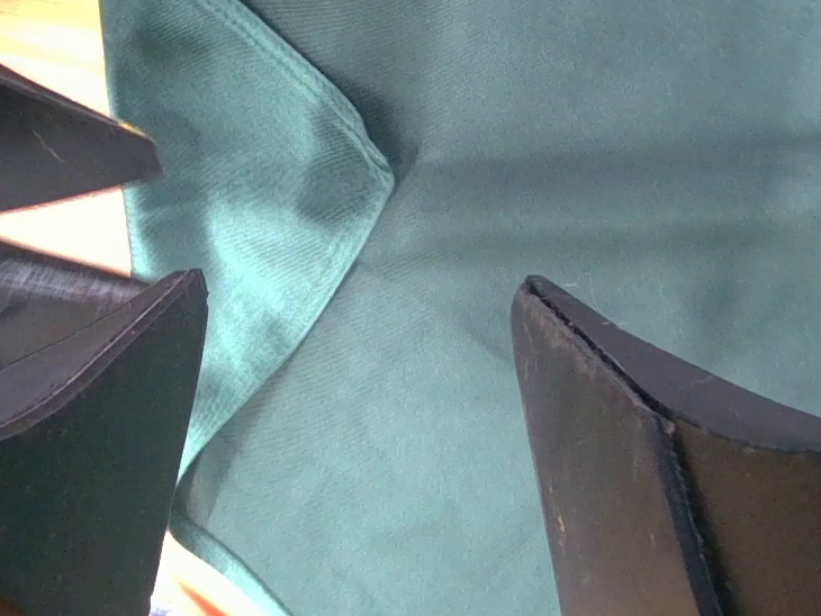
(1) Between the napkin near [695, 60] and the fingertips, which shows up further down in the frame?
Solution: the fingertips
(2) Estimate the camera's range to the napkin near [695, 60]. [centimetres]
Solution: 17.5
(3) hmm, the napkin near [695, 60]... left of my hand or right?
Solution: right
